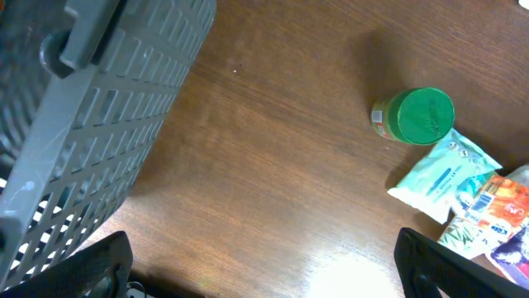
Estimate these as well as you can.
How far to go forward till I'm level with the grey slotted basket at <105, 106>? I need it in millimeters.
That'd be 99 millimeters.

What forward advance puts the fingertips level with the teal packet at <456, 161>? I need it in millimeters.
Roughly 234 millimeters.

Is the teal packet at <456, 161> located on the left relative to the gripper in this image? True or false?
False

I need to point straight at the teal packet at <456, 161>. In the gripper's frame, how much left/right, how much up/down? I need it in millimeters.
To center the teal packet at <456, 161> on the tool axis, the gripper moves 249 millimeters to the right and 94 millimeters down.

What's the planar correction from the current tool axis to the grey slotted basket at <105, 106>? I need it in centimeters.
The in-plane displacement from the gripper axis to the grey slotted basket at <105, 106> amounts to 10.5 centimeters to the left and 2.0 centimeters up.

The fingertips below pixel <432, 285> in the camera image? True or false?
False.

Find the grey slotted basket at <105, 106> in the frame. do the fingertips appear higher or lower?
In the frame, the fingertips appear lower than the grey slotted basket at <105, 106>.

